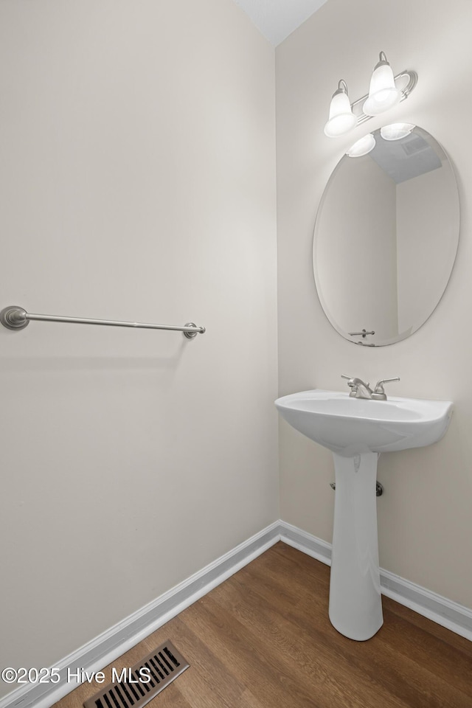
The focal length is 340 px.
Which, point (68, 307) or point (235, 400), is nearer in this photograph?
point (68, 307)

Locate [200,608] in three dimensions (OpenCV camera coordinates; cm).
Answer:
(-14, 96, 129)

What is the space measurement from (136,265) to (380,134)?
1068 millimetres

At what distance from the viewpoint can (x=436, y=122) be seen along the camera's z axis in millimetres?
1187

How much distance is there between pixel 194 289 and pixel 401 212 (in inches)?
33.5

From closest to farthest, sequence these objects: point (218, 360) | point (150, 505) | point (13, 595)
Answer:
point (13, 595) → point (150, 505) → point (218, 360)

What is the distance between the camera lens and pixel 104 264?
42.7 inches

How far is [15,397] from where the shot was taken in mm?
907

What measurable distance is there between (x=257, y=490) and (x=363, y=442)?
0.77m

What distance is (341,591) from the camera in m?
1.18

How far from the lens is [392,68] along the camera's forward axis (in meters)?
1.30

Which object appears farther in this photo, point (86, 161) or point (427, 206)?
point (427, 206)

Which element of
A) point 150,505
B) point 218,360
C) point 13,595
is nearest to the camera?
point 13,595

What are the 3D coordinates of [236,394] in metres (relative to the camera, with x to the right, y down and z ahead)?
(0.00, 0.18, 1.53)

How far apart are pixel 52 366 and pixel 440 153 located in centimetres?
145

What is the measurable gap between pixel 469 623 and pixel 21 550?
143cm

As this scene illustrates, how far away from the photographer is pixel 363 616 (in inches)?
45.2

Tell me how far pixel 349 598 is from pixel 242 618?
40 centimetres

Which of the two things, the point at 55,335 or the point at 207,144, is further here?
the point at 207,144

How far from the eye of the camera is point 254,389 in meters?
1.62

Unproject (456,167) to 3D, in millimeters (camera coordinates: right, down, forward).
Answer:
(751, -635, 1160)

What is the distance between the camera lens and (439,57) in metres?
1.17

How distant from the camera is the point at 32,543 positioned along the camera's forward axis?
0.94 m
